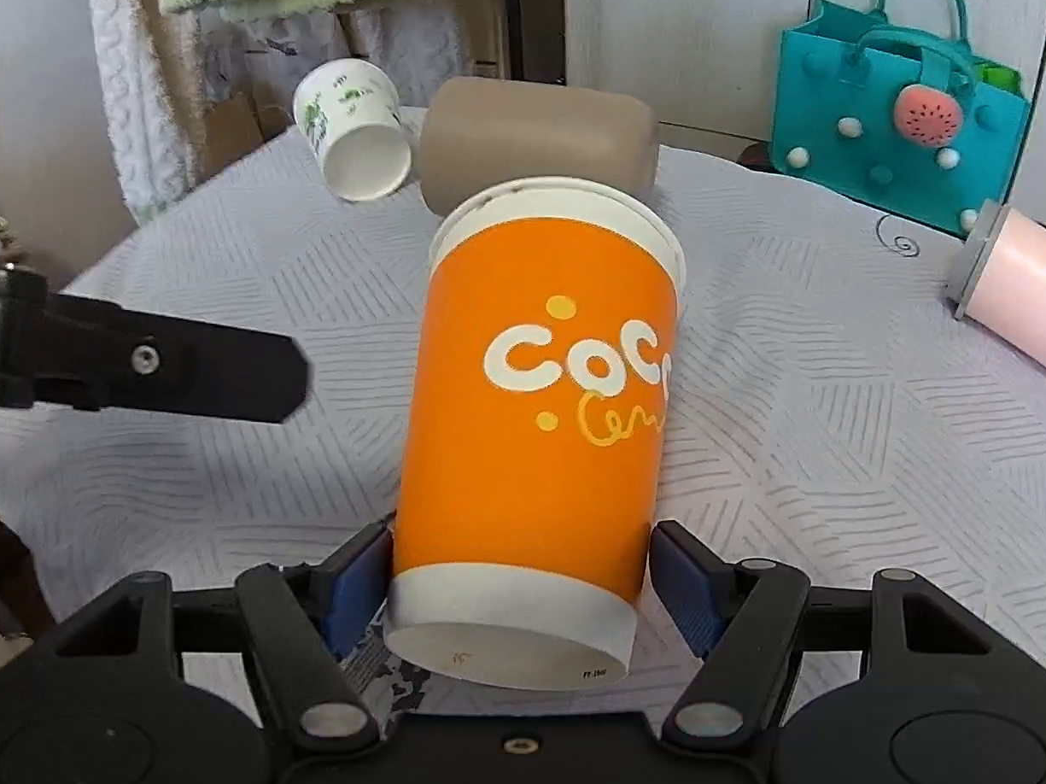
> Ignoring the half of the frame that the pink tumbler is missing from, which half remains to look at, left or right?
right
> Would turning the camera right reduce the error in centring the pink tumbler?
yes
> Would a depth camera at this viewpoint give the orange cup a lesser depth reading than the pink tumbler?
yes
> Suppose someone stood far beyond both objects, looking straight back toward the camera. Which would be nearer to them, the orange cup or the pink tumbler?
the pink tumbler
